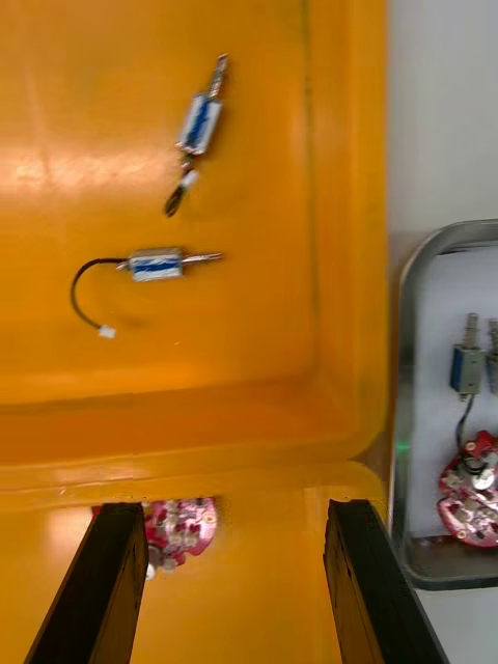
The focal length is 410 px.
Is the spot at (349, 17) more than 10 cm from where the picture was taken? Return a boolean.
True
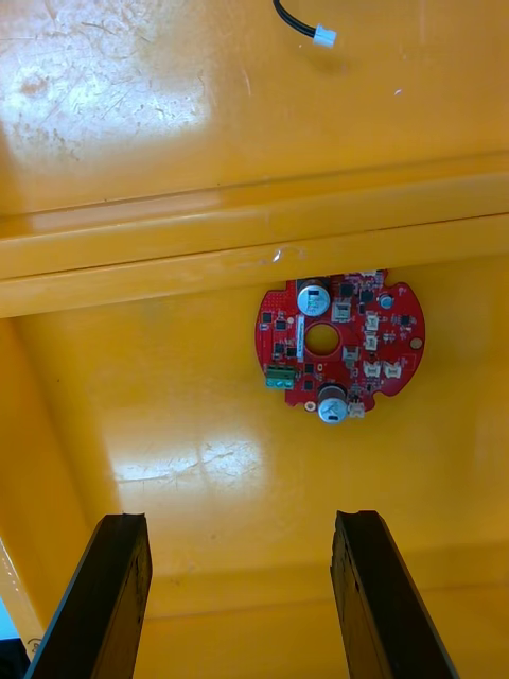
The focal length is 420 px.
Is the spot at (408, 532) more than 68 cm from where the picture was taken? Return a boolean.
False
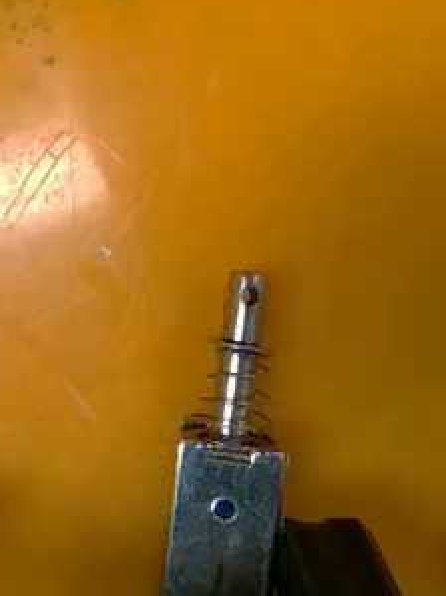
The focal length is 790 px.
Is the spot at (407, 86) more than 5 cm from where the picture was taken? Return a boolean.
True
